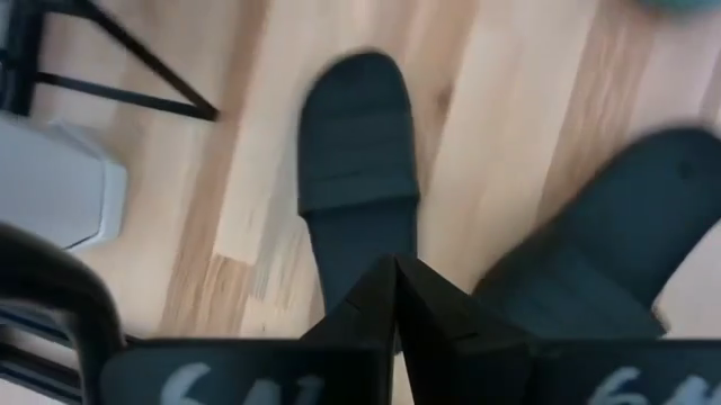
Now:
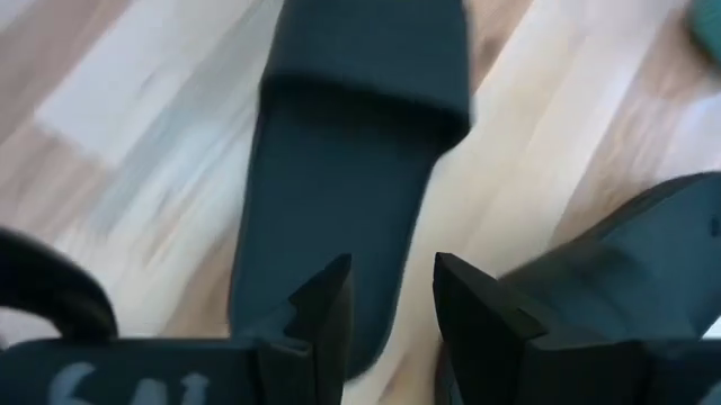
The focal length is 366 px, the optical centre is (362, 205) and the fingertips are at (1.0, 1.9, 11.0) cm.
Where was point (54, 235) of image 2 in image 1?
[242, 308]
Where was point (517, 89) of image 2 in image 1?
[474, 119]
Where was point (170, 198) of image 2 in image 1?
[285, 272]
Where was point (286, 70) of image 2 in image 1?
[309, 209]
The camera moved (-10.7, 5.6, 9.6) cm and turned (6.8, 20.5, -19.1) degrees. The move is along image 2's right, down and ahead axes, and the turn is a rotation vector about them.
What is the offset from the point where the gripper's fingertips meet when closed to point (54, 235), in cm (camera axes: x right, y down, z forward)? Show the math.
In image 1: (242, 308)
Lens distortion: small
Without the rotation = (242, 308) rotated by (-6.8, -20.5, 19.1) degrees = (15, 303)
Shift in y = 303 − 235 = 68 px
Pixels from centre = 303 − 205 = 98 px
Depth = (focal length × move down − pixels from centre × move ahead) / shift = (366 × 5.6 − 98 × 9.6) / 68 = (2049.6 − 940.8) / 68 = 1108.8 / 68 = 16.3 cm
Right of the camera ≈ -13.9 cm
Down from the camera ≈ 1.3 cm
Offset = (right, down, depth) − fingertips = (-13.9, 1.3, 16.3) − (1.0, 1.9, 11.0) = (-14.9, -0.6, 5.3) cm
Would closing now pinch that exact spot? no
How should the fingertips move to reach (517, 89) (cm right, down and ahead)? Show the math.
In image 1: (474, 119)
Lens distortion: small
Without the rotation = (474, 119) rotated by (-6.8, -20.5, 19.1) degrees = (355, 184)
Shift in x = 355 − 517 = -162 px
Pixels from centre = 355 − 362 = -7 px
Depth = (focal length × move right − pixels from centre × move ahead) / shift = (366 × (-10.7) − (-7) × 9.6) / (-162) = (-3916.2 − (-67.2)) / (-162) = -3849 / (-162) = 23.8 cm
Right of the camera ≈ 10.2 cm
Down from the camera ≈ -7.7 cm
Offset = (right, down, depth) − fingertips = (10.2, -7.7, 23.8) − (1.0, 1.9, 11.0) = (9.2, -9.6, 12.8) cm
Would closing now pinch that exact spot? no
